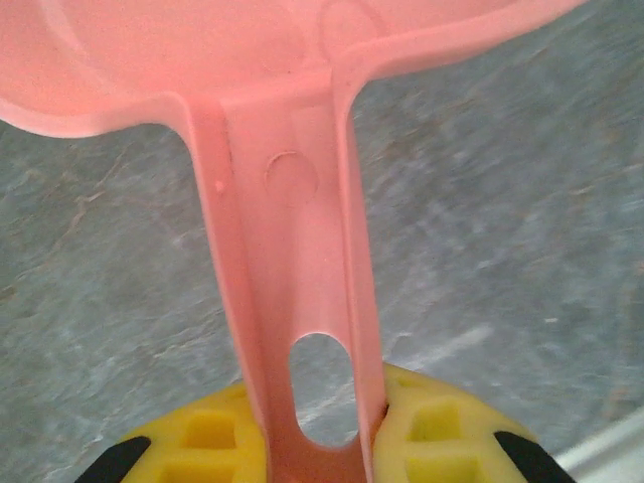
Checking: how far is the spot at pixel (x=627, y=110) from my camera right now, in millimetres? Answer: It's 257 mm away.
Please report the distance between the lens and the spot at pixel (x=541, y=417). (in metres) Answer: 0.237 m, roughly.
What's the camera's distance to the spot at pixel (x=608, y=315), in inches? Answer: Depth: 9.7 in.
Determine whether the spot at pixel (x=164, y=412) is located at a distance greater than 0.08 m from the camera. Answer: yes
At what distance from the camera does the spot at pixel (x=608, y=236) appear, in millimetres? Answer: The depth is 250 mm.
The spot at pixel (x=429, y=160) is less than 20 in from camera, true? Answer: yes
